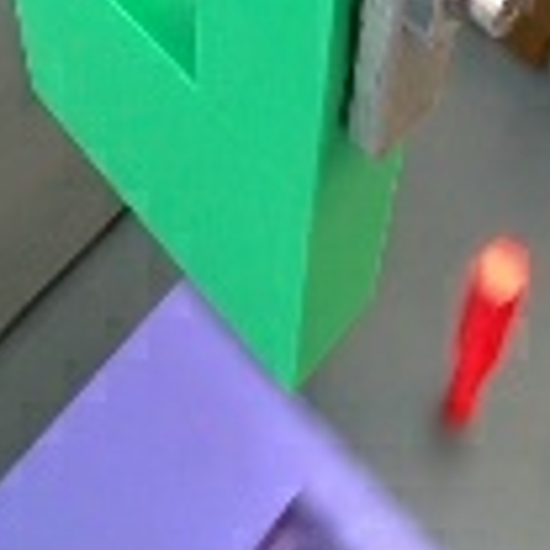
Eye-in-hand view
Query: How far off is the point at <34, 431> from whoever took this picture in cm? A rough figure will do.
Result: About 44 centimetres from the camera.
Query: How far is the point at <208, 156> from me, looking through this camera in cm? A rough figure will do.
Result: 18 centimetres from the camera.
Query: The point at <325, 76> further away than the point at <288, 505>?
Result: nope
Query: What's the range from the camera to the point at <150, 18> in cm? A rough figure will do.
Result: 18 centimetres from the camera.
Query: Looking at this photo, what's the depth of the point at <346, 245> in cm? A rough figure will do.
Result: Depth: 18 centimetres.
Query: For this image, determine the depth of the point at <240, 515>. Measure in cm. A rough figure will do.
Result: Around 37 centimetres.
